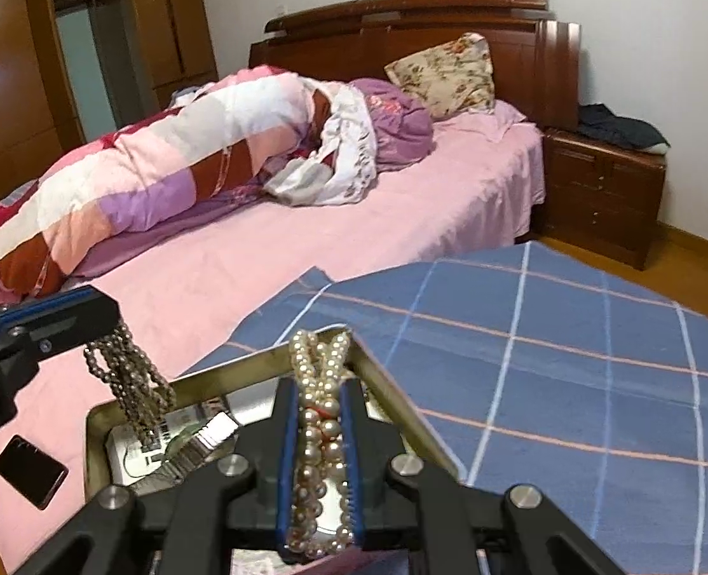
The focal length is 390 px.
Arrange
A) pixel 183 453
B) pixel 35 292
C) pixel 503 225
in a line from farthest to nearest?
pixel 503 225, pixel 35 292, pixel 183 453

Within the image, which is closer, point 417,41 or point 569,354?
point 569,354

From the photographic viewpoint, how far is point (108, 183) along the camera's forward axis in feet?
2.41

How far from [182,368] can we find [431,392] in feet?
1.26

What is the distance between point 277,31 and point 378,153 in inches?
73.81

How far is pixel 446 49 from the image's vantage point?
4.661ft

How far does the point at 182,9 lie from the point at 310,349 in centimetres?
330.3

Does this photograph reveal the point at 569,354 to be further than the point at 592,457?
Yes

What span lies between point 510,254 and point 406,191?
0.59m

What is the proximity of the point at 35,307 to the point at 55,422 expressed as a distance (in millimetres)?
474

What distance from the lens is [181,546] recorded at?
49 millimetres

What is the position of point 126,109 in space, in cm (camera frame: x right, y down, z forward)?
(-186.1, -151.1, 260.3)

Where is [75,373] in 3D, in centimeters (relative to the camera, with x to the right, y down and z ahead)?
(-45.2, 14.3, 50.8)

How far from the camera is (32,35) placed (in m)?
1.44

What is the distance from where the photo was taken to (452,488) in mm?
69

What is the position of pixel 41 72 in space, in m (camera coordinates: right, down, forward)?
(-1.959, -1.420, 1.610)

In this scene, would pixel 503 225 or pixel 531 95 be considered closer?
pixel 503 225

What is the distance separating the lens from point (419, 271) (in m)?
0.39

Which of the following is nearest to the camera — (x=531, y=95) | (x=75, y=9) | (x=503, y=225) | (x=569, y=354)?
(x=569, y=354)

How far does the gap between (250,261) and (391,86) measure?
0.86 m

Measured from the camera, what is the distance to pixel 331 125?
1.00m

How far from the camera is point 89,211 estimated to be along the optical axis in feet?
2.30

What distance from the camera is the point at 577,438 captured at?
0.23 meters
